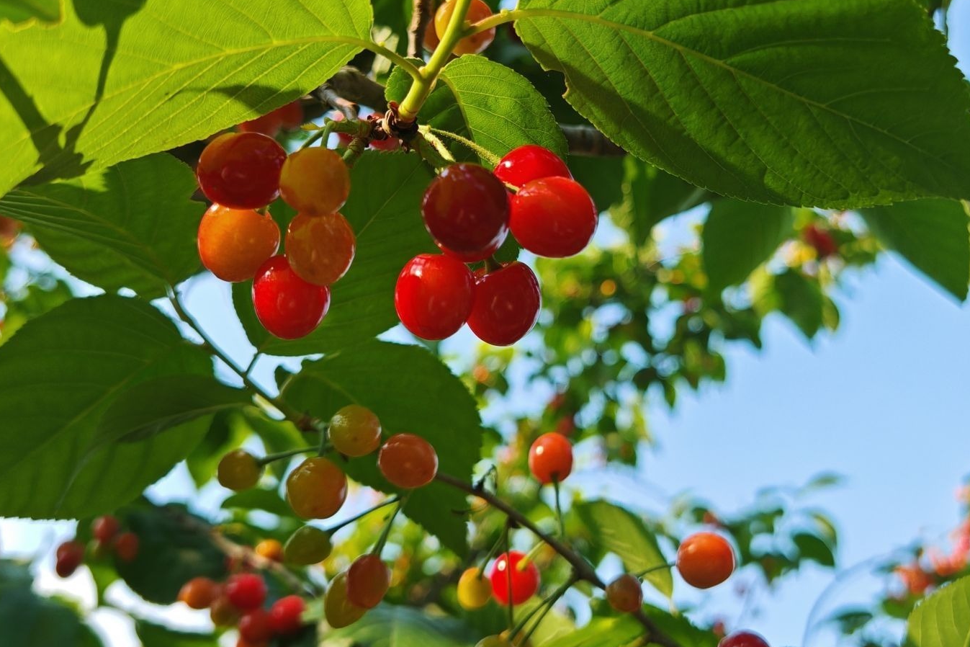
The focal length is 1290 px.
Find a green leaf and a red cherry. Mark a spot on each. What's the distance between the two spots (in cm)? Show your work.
Green leaf: at (757, 63), depth ≈ 24.4 cm
Red cherry: at (466, 211), depth ≈ 24.2 cm
Offset across the image ≈ 6.1 cm
Depth offset = 24.4 - 24.2 = 0.2 cm
Straight-line distance = √(offset across the image² + depth offset²) = √(6.1² + 0.2²) = 6.1 cm
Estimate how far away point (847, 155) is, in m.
0.243
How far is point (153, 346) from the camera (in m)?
0.343
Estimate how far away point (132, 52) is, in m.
0.216
